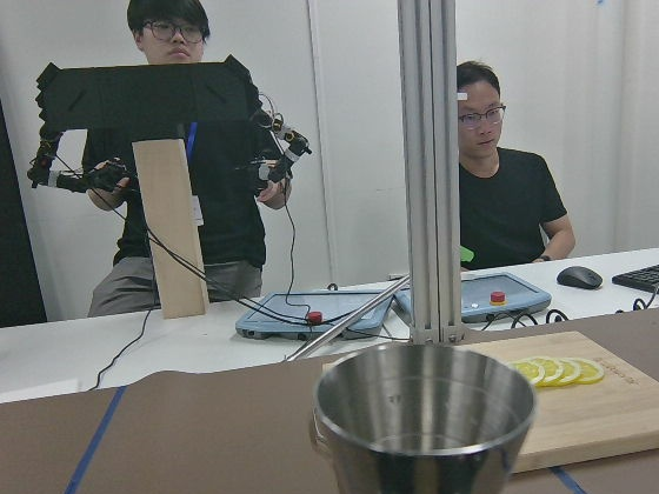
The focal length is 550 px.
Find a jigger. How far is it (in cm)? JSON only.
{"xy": [421, 424], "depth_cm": 14.2}
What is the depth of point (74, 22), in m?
2.17
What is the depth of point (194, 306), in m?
1.26
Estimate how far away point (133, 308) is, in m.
1.42
